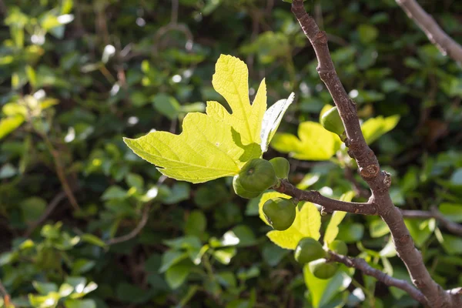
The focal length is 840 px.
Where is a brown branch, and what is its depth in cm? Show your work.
Pixel: (326, 200)
Edge pixels: (273, 187), (377, 213)
Size in pixels = sqrt((377 - 273)^2 + (213 - 187)^2) = 107 px
True size: about 6.6 cm
Depth = focal length * true size / size in pixels = 840 * 6.6 / 107 = 51.8 cm
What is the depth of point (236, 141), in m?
0.530
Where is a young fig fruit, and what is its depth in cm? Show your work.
Pixel: (257, 175)
Edge pixels: (239, 179), (274, 172)
Size in pixels = sqrt((274 - 239)^2 + (179 - 172)^2) = 36 px
True size: about 2.1 cm
Depth = focal length * true size / size in pixels = 840 * 2.1 / 36 = 49.0 cm
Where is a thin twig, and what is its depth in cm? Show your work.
Pixel: (379, 276)
Edge pixels: (329, 252), (426, 299)
Size in pixels = sqrt((426 - 329)^2 + (299 - 252)^2) = 108 px
True size: about 7.8 cm
Depth = focal length * true size / size in pixels = 840 * 7.8 / 108 = 60.7 cm
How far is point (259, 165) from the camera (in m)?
0.506
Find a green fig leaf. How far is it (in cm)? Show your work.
Pixel: (210, 132)
Edge pixels: (162, 173), (264, 85)
Size in pixels = sqrt((264 - 162)^2 + (173 - 85)^2) = 135 px
True size: about 8.4 cm
Depth = focal length * true size / size in pixels = 840 * 8.4 / 135 = 52.3 cm
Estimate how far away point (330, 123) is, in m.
0.562
